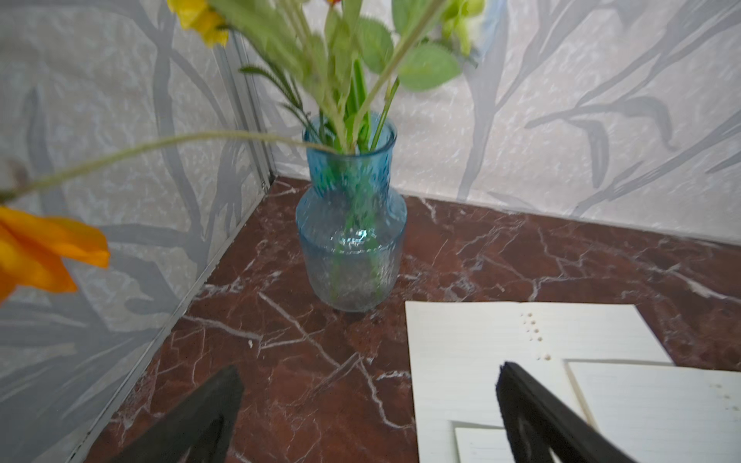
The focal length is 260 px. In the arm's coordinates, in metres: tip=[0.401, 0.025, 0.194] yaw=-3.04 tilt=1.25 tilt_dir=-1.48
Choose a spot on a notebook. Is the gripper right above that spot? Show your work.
Notebook: pixel (464, 338)
Spot straight below the gripper: (363, 452)
Error right in the image ≈ 0.118 m
Error up in the image ≈ 0.099 m
Image right, in the arm's axes = (cos(yaw), sin(yaw)) = (cos(-3.04), sin(-3.04)) = (-0.995, -0.101)
Image up, in the arm's axes = (-sin(yaw), cos(yaw)) = (0.101, -0.995)
Move = error right × image right + error up × image up = 0.118 × (-0.995, -0.101) + 0.099 × (0.101, -0.995) = (-0.107, -0.110) m
New position = tip + move = (0.401, 0.025) + (-0.107, -0.110) = (0.294, -0.085) m
Distance to move = √((-0.107)² + (-0.110)²) = 0.153 m
Lined up (within 0.02 m)? 0.153 ≥ 0.02, so no
